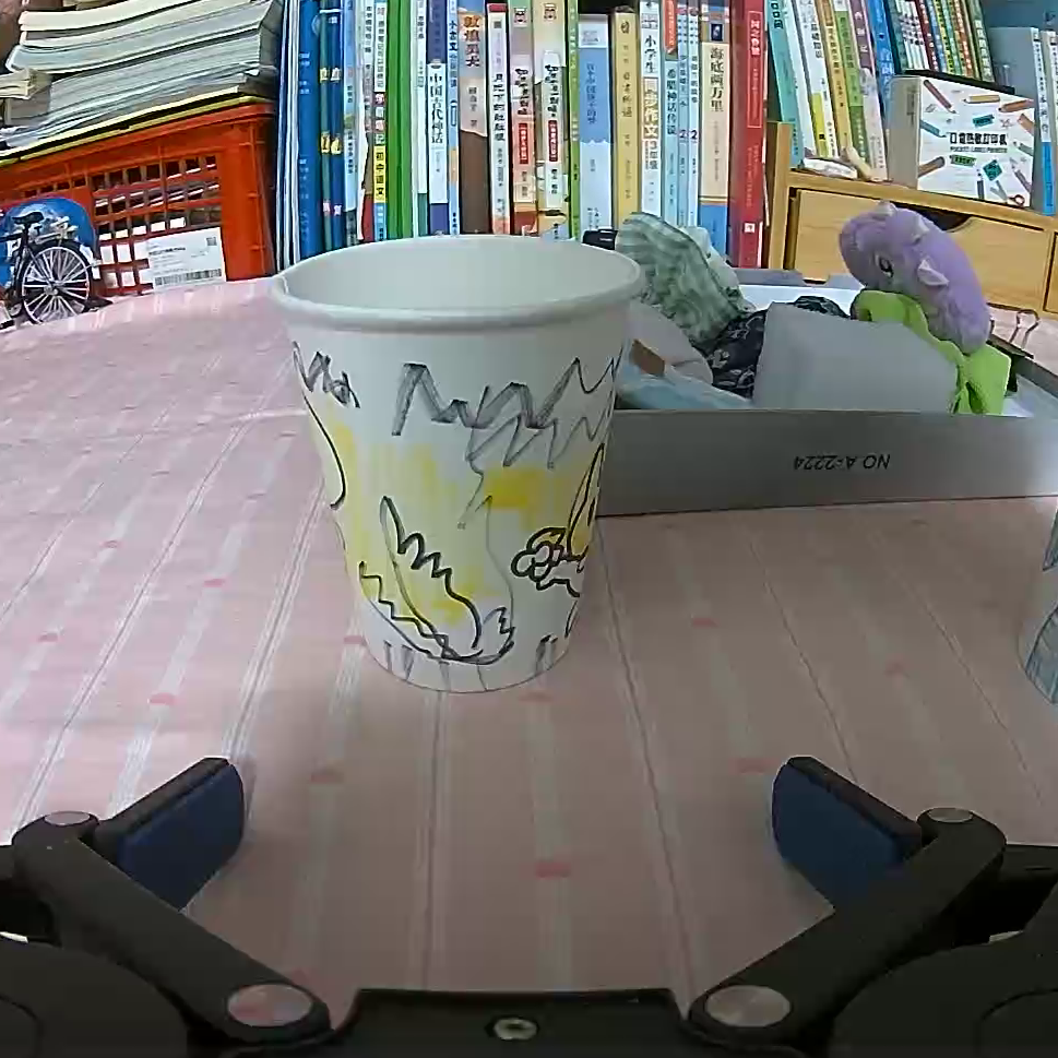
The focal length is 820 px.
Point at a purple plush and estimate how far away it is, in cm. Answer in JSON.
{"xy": [918, 273], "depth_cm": 28.1}
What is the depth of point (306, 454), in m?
0.295
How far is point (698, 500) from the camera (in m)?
0.253
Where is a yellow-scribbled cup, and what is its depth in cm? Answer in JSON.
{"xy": [460, 453], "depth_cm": 15.0}
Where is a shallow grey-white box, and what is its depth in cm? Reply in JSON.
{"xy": [836, 464], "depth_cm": 25.3}
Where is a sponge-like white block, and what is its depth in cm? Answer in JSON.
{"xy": [847, 360], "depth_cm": 25.2}
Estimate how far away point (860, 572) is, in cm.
22.7
